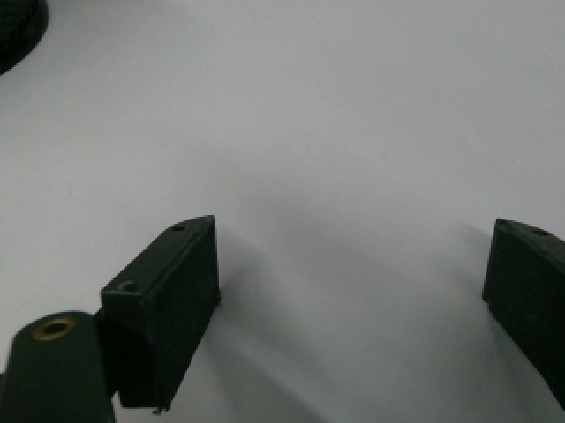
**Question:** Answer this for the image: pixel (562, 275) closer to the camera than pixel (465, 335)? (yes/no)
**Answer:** Yes

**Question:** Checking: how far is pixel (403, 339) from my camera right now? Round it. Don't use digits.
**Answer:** Ten centimetres

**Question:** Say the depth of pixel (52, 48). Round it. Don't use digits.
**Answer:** Sixteen centimetres

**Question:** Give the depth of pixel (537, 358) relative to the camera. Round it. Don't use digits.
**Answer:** Seven centimetres

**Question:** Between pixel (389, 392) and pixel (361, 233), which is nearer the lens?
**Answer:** Pixel (389, 392)

